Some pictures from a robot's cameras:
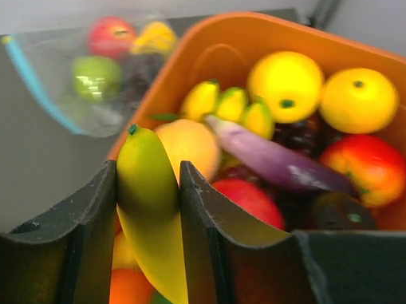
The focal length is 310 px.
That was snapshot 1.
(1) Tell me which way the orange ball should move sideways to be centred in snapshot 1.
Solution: right
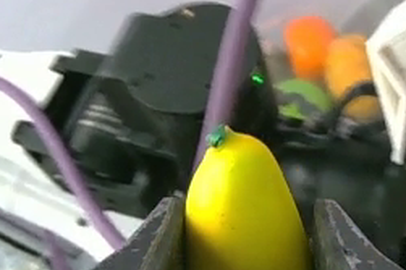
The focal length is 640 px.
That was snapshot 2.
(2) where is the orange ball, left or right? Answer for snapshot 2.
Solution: right
